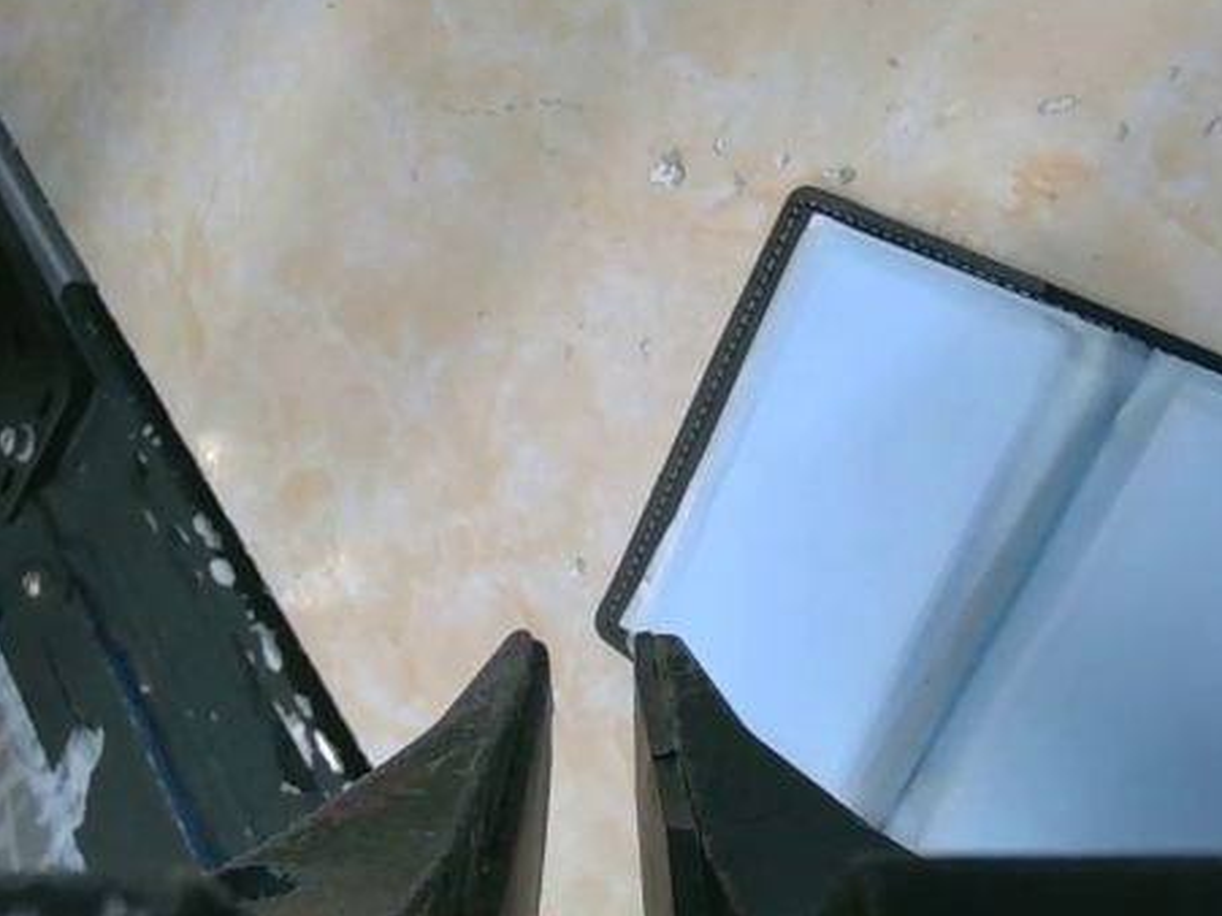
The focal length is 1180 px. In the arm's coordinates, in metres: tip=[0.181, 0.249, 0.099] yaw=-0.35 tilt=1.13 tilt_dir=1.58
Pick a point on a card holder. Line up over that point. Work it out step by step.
Card holder: pixel (1093, 594)
Going straight down, the gripper lands at: (863, 657)
Gap right in the image ≈ 0.041 m
Gap up in the image ≈ 0.011 m
Image right, in the arm's axes = (cos(yaw), sin(yaw)) = (cos(-0.35), sin(-0.35)) = (0.939, -0.343)
Image up, in the arm's axes = (-sin(yaw), cos(yaw)) = (0.343, 0.939)
Move = gap right * image right + gap up * image up = 0.041 * (0.939, -0.343) + 0.011 * (0.343, 0.939) = (0.042, -0.004) m
Goal = tip + move = (0.181, 0.249) + (0.042, -0.004) = (0.223, 0.245) m
Length of the move = sqrt(0.042^2 + (-0.004)^2) = 0.042 m
Lined up before the move (within 0.02 m)? 0.042 >= 0.02, so no
